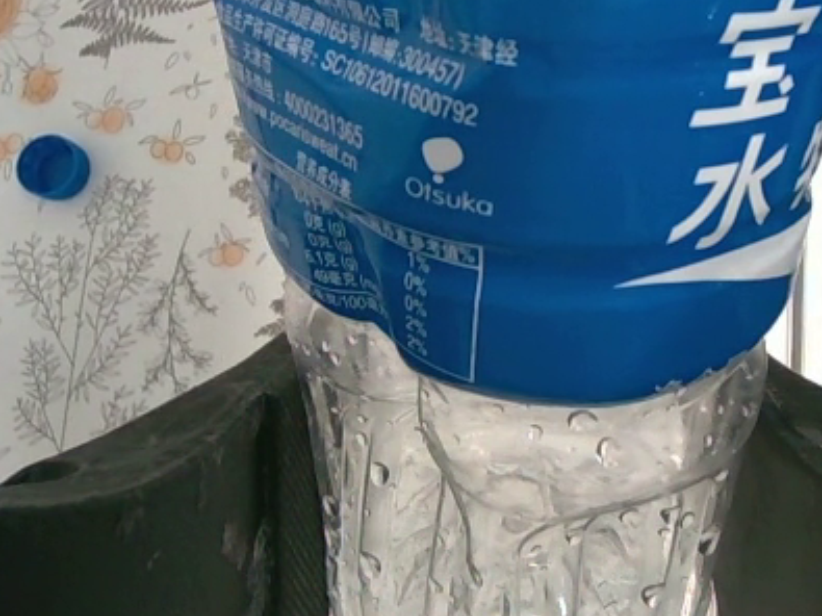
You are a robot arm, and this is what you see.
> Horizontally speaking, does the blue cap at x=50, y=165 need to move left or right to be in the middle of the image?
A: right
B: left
A
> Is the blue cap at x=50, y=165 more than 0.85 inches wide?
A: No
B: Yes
B
